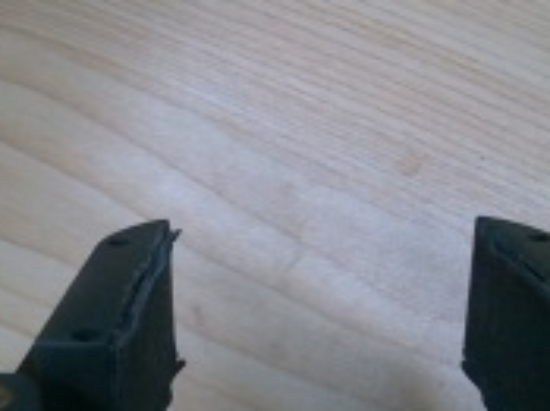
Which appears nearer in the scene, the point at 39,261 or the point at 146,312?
the point at 146,312

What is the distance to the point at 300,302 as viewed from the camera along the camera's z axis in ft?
0.420

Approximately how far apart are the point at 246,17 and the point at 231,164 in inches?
1.56

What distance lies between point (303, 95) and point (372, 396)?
0.217ft

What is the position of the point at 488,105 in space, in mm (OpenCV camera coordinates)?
(46, -22, 148)

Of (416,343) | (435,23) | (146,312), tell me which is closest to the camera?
(146,312)

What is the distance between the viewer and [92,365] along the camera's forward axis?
0.222 feet

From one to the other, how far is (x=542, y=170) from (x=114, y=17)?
0.101m

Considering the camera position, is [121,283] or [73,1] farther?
[73,1]

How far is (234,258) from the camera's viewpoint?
0.434ft

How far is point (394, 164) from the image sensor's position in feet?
0.465

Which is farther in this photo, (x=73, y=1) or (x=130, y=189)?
(x=73, y=1)

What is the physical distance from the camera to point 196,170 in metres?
0.141

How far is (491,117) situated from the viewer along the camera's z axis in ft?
0.481

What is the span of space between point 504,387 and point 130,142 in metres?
0.091

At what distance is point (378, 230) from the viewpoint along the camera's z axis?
13.5cm

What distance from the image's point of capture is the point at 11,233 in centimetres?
13.5

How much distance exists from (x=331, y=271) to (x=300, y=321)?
12 mm

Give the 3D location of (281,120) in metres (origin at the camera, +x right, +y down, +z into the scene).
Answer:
(0.001, -0.018, 0.147)

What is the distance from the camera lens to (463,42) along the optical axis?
0.156 meters

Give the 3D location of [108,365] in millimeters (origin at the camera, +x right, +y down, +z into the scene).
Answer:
(-17, 16, 68)

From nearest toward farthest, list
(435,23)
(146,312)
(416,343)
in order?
(146,312) < (416,343) < (435,23)

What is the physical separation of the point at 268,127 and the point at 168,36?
1.35 inches
